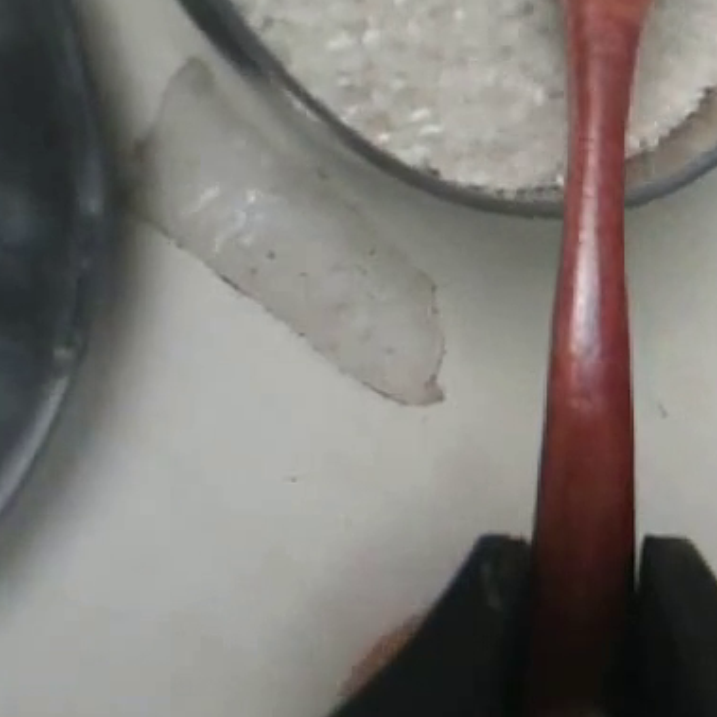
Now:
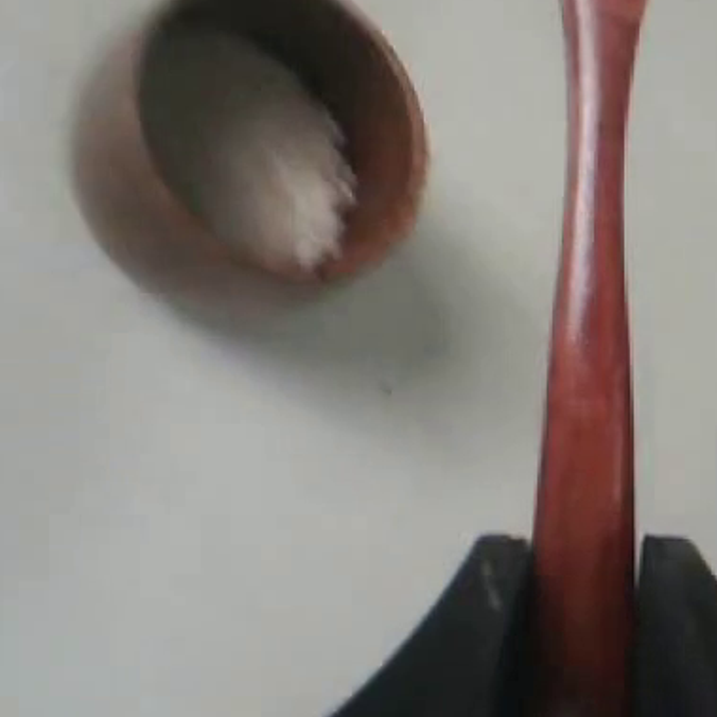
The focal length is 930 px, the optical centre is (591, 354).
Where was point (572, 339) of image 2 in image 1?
moved
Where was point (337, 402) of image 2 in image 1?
out of view
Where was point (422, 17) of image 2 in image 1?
[694, 468]
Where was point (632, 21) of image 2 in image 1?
moved
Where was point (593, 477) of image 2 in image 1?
moved
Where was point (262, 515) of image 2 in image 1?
out of view
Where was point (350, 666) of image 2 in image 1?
out of view
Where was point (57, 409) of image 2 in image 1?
out of view
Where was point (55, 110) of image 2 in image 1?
[313, 630]
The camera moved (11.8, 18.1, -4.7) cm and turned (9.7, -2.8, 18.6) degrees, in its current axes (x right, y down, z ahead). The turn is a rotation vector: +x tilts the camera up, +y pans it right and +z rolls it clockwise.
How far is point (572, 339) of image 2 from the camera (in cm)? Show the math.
Match in image 1: it moved, so can't triangulate
Depth by eye ≈ 11.0 cm
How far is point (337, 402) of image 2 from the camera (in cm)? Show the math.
Match in image 1: out of view, so can't triangulate
Depth by eye ≈ 29.4 cm
